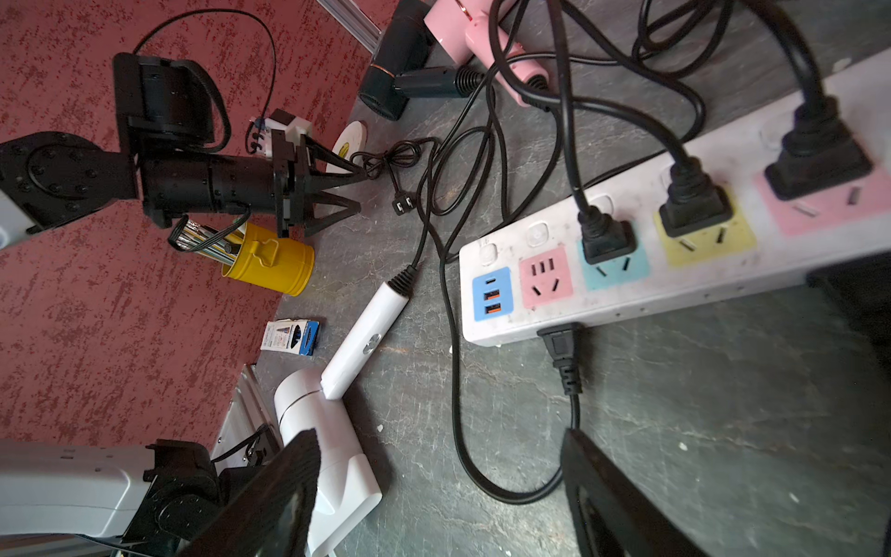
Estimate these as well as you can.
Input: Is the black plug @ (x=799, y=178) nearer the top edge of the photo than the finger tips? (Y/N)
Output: Y.
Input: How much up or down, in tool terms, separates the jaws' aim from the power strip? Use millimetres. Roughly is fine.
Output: It's 32 millimeters up.
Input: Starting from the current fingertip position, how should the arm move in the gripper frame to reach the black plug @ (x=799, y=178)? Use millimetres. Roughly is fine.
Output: 150 millimeters to the right, 62 millimeters up and 72 millimeters forward to reach the black plug @ (x=799, y=178).
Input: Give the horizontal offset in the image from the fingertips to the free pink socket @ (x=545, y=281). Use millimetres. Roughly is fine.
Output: 69 millimeters to the right, approximately.
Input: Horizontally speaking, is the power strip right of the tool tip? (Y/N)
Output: Y
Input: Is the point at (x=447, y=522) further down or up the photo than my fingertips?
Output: The point at (x=447, y=522) is further down in the photo.
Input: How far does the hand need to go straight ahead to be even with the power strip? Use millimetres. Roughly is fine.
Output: Approx. 68 millimeters.
